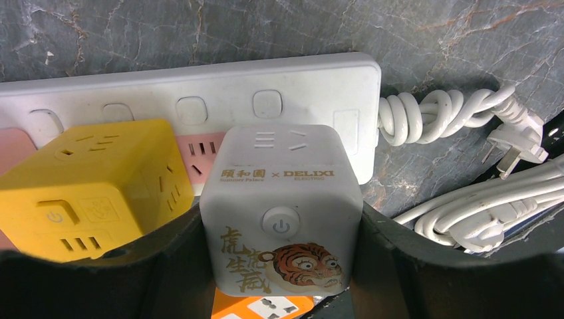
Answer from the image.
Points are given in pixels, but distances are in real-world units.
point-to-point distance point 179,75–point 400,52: 5.0 inches.
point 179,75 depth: 5.9 inches.
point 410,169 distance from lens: 8.4 inches.
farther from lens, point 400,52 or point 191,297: Point 400,52.
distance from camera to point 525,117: 6.8 inches.
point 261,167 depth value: 4.3 inches.
